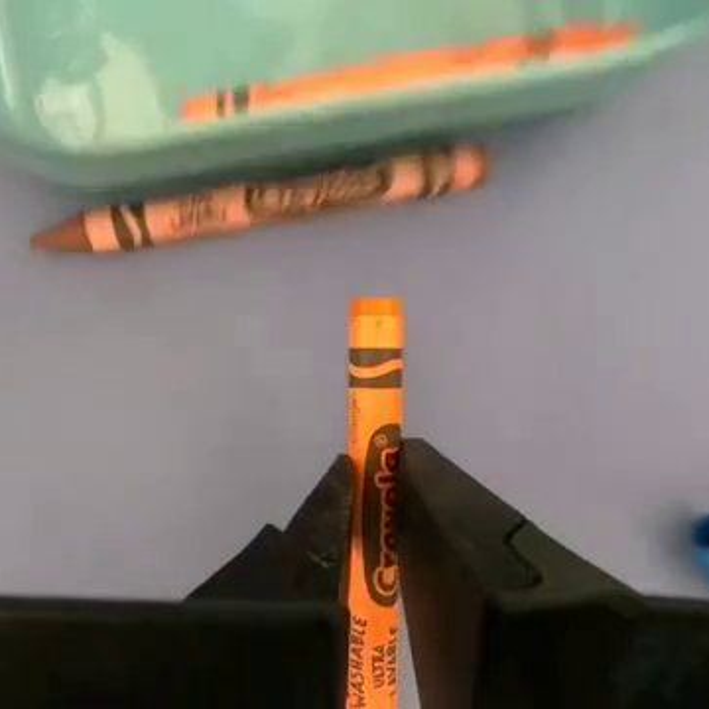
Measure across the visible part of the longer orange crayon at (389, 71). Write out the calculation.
True size: about 9.4 cm
Edge pixels: (184, 107), (635, 30)
Size in pixels = sqrt((635 - 184)^2 + (107 - 30)^2) = 458 px
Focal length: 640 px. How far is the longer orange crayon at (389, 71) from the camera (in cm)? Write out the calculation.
Depth = focal length * true size / size in pixels = 640 * 9.4 / 458 = 13.1 cm
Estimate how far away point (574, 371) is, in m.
0.133
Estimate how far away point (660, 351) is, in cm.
13.4
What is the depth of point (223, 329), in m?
0.131
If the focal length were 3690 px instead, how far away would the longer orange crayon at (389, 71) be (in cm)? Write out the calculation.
Depth = focal length * true size / size in pixels = 3690 * 9.4 / 458 = 75.7 cm
